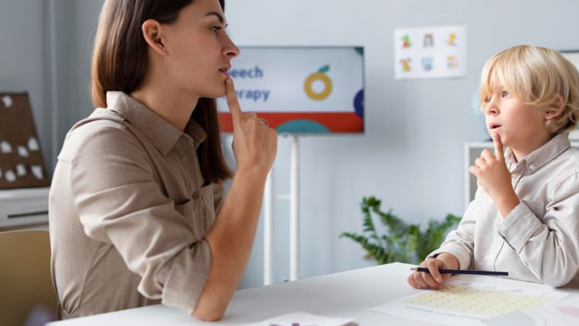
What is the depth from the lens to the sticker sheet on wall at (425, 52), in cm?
380.7
